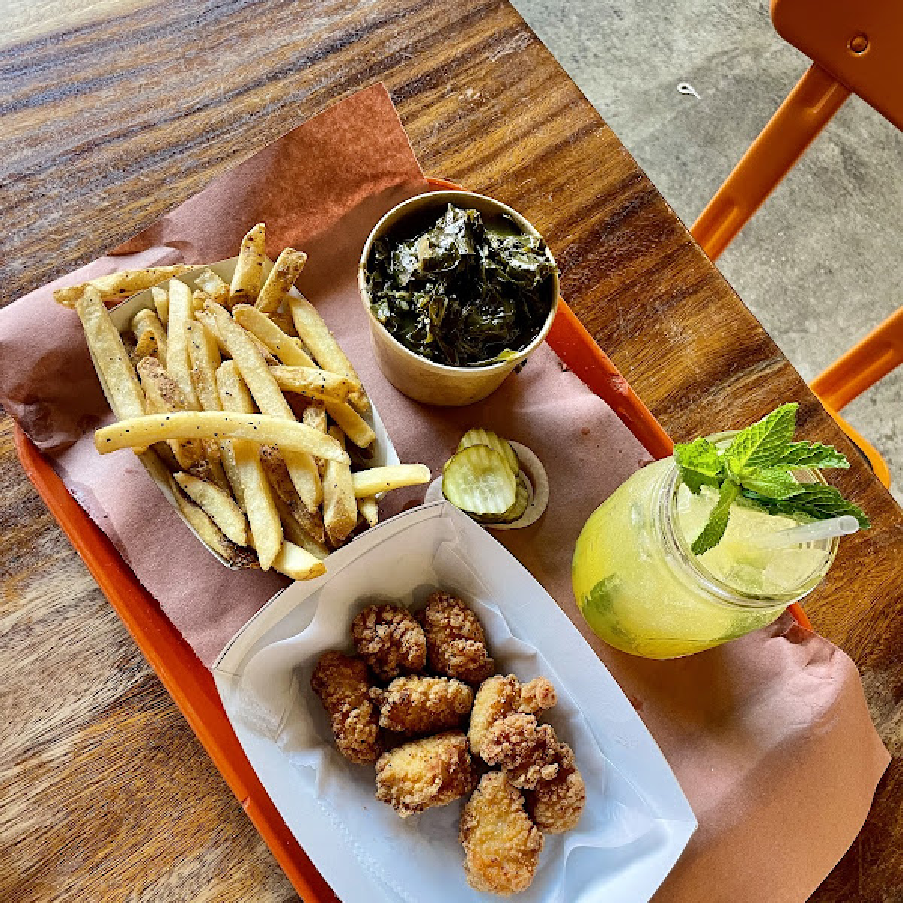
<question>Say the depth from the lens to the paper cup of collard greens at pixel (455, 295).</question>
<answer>0.584 metres</answer>
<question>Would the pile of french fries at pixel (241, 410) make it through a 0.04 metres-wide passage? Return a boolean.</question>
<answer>false</answer>
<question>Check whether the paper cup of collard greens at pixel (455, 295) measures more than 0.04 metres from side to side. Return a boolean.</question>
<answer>true</answer>
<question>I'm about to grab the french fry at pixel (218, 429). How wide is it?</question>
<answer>0.012 metres</answer>
